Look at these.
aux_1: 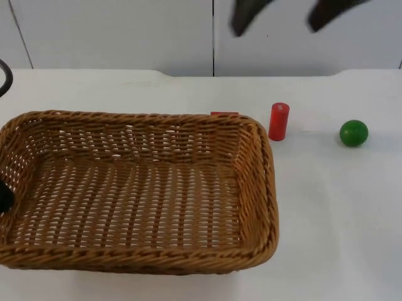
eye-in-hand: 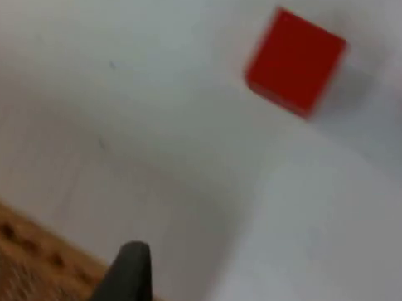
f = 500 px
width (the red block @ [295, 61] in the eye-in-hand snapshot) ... 5.0 cm
